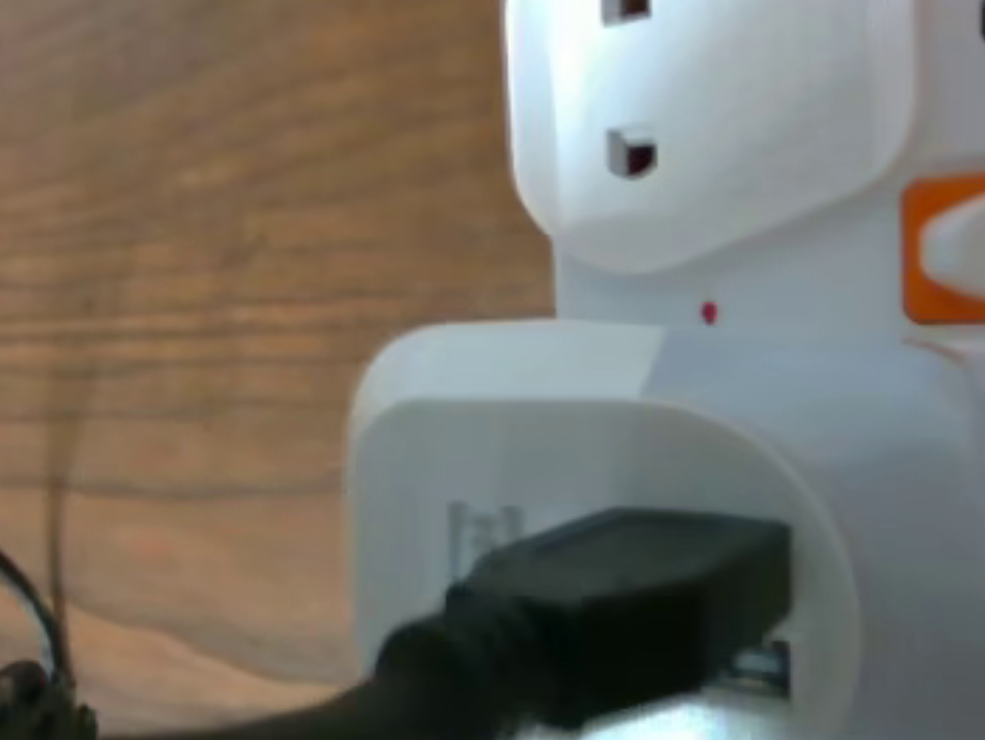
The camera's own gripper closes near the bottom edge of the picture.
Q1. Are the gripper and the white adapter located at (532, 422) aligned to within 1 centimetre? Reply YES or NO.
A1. NO.

